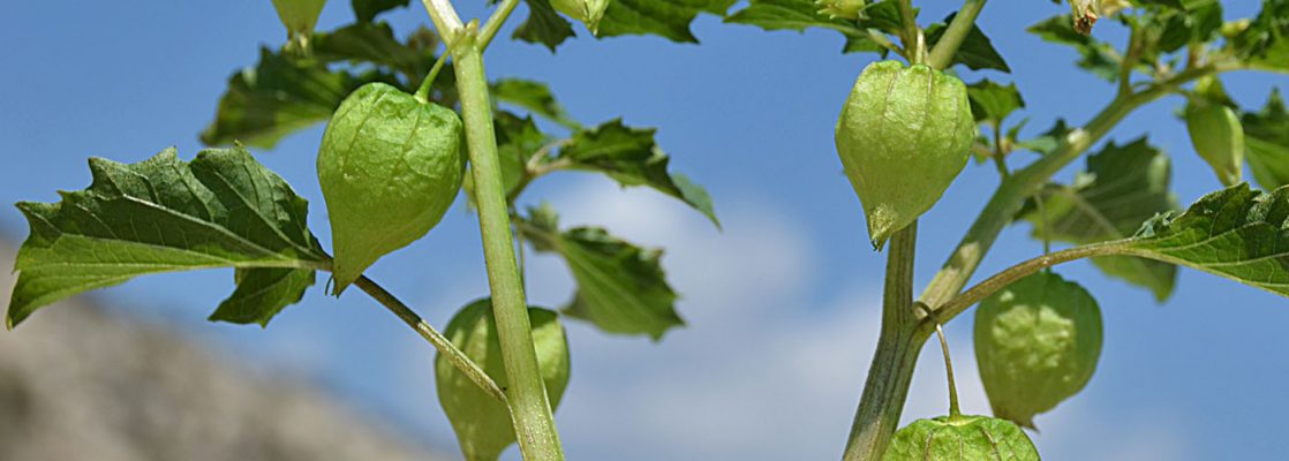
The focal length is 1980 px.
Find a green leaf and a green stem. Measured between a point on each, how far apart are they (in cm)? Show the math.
Green leaf: at (172, 232), depth ≈ 33.0 cm
Green stem: at (1022, 273), depth ≈ 30.9 cm
Difference across the image ≈ 13.8 cm
Depth difference = 33.0 - 30.9 = 2.1 cm
Straight-line distance = sqrt(difference across the image^2 + depth difference^2) = sqrt(13.8^2 + 2.1^2) = 14.0 cm
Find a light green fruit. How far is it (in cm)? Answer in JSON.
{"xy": [386, 174], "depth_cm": 29.2}
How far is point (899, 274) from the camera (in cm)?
30.8
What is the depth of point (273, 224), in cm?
33.3
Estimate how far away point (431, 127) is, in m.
0.29
